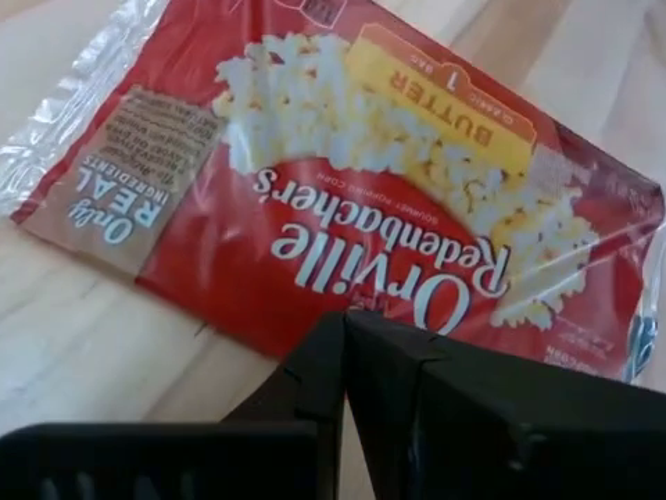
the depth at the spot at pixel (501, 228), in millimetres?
142
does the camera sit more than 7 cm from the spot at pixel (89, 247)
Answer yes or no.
Yes
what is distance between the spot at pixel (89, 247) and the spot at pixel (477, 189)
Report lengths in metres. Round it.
0.11
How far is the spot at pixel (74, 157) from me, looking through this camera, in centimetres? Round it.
11
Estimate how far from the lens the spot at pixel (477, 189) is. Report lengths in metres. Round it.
0.14
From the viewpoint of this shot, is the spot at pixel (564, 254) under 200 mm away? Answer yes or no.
Yes
